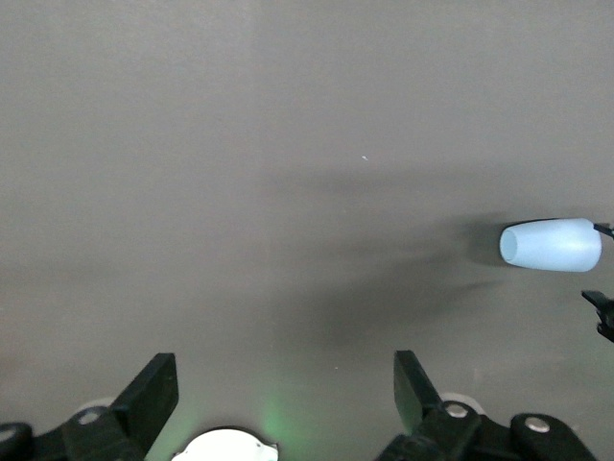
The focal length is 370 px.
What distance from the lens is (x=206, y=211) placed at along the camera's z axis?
0.50 meters

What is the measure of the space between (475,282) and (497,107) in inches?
10.35

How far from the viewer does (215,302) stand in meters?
0.55

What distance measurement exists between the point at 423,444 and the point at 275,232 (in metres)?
0.44

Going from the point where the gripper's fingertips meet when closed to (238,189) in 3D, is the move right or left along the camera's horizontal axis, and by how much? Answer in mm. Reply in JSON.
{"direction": "left", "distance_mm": 84}

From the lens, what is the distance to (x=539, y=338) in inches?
25.20

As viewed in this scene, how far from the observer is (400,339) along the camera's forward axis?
60.8 centimetres

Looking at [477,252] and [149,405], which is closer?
[149,405]

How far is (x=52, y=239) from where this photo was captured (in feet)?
1.60

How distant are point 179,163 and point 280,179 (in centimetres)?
12.9

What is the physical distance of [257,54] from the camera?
433 mm

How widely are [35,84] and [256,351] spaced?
17.90 inches

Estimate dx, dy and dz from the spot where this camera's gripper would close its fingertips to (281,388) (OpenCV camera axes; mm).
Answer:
(-37, 195, 456)

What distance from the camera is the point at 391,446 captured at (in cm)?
8.6

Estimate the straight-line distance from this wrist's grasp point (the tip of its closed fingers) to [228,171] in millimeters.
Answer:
360

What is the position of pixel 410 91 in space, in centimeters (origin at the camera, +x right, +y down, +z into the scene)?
(12.6, -18.0, 46.7)

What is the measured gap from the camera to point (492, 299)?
59.9 centimetres

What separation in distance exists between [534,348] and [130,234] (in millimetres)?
683

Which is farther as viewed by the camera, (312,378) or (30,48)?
(312,378)

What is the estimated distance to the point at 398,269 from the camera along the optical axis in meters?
0.56

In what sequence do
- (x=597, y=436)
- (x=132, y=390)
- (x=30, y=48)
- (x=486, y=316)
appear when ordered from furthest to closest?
(x=597, y=436), (x=486, y=316), (x=30, y=48), (x=132, y=390)

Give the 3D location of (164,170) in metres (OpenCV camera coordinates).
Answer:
(-0.185, -0.082, 0.471)

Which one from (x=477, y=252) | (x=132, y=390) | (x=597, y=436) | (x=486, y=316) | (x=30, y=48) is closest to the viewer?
(x=132, y=390)

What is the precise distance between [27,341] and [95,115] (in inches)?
13.89

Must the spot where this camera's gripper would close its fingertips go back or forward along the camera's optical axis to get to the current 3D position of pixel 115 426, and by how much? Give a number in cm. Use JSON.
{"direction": "back", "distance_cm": 6.0}

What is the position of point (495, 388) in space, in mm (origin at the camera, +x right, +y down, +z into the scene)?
(339, 281, 674)

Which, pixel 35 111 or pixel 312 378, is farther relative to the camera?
pixel 312 378
